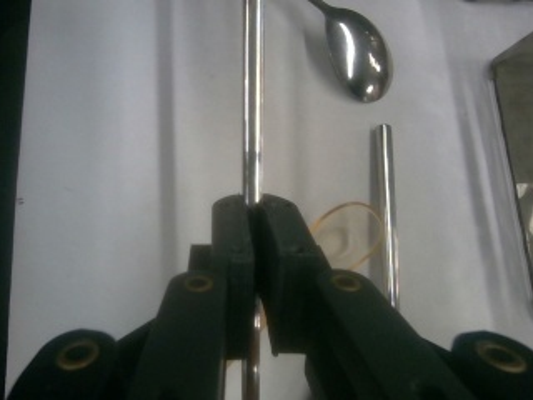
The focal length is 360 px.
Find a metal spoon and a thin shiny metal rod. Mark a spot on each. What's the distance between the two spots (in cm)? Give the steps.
Metal spoon: pixel (360, 59), depth ≈ 18.8 cm
Thin shiny metal rod: pixel (385, 150), depth ≈ 18.6 cm
Offset across the image ≈ 5.0 cm
Depth offset = 18.8 - 18.6 = 0.2 cm
Straight-line distance = sqrt(offset across the image^2 + depth offset^2) = sqrt(5.0^2 + 0.2^2) = 5.0 cm
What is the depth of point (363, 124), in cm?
18.9
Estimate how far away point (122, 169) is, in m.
0.166
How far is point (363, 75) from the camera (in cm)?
18.9
